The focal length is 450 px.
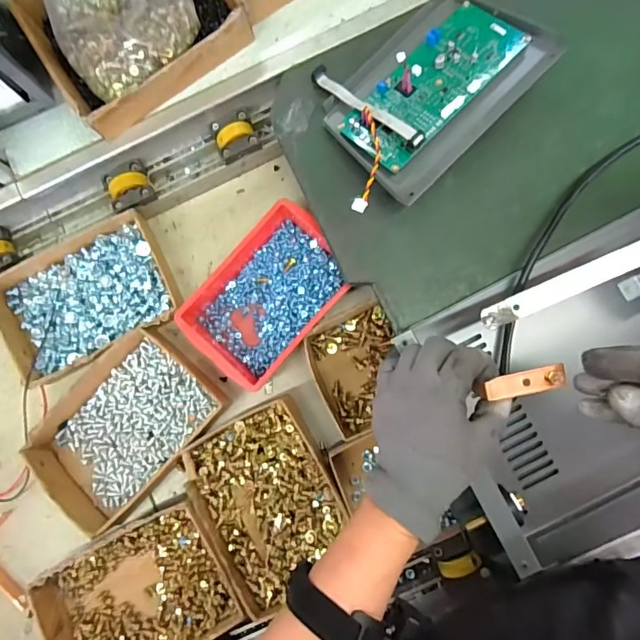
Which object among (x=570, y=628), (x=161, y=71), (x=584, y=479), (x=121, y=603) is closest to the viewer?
(x=570, y=628)

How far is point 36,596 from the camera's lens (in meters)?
0.51

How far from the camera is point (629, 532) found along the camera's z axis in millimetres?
442

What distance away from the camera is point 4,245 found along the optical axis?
56.4 centimetres

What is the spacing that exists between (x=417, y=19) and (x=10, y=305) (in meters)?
0.60

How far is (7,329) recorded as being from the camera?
55.2cm

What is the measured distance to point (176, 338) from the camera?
1.937ft

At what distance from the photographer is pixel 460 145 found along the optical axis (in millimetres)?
473

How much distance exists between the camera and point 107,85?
481 mm

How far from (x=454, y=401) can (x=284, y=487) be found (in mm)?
287

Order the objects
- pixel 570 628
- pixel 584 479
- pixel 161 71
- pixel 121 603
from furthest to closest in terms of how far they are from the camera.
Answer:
pixel 121 603, pixel 161 71, pixel 584 479, pixel 570 628

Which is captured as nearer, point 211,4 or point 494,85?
point 494,85

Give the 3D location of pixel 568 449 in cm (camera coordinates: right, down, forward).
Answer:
(24.5, 12.8, 44.4)

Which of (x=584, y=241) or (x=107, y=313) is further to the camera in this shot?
(x=107, y=313)

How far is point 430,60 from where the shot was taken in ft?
1.55

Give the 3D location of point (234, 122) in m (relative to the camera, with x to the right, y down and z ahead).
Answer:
(-0.104, -0.241, 0.547)

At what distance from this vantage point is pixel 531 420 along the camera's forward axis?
0.45 meters

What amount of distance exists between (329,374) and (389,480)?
246 millimetres

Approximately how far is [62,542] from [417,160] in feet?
2.09

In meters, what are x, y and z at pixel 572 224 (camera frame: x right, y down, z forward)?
(0.257, -0.097, 0.457)

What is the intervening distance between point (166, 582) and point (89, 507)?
130 millimetres

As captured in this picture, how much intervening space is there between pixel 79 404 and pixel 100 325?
0.361ft

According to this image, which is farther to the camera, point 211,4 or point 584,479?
point 211,4
